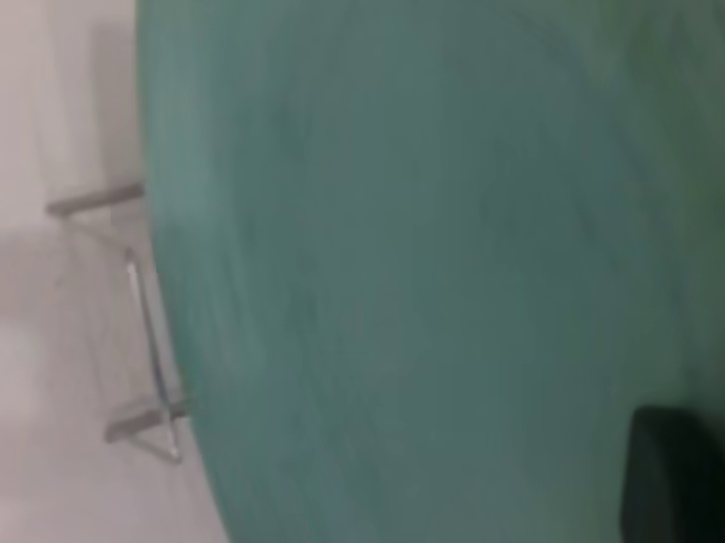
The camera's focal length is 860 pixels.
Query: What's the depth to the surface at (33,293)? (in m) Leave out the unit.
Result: 0.317
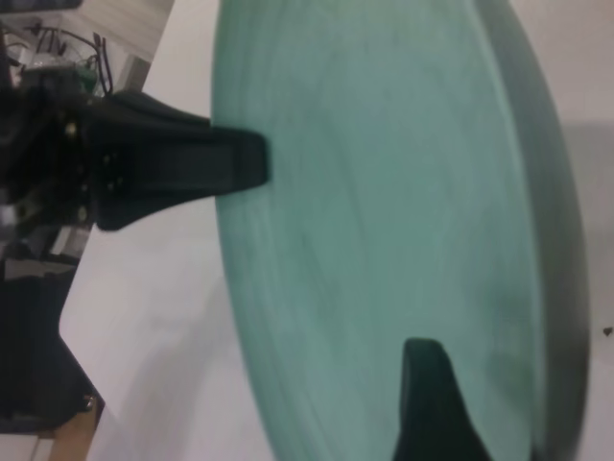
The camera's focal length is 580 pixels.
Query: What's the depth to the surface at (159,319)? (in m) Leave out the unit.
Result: 0.586
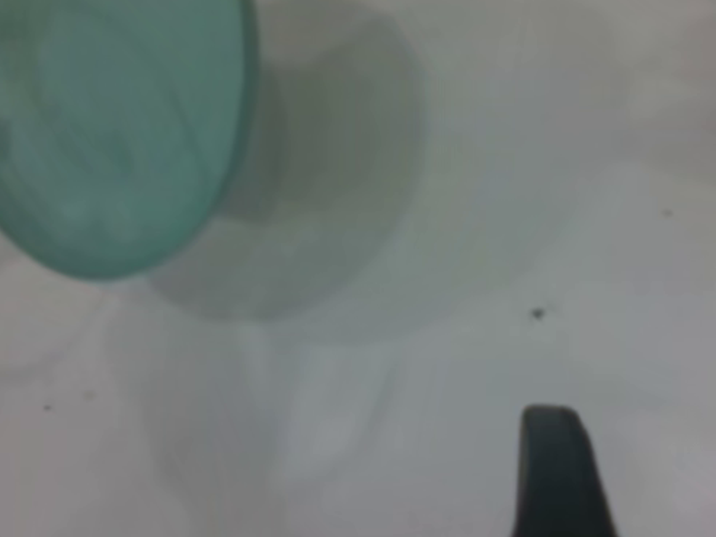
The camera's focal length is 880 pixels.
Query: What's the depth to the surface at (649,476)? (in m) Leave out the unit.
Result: 0.317
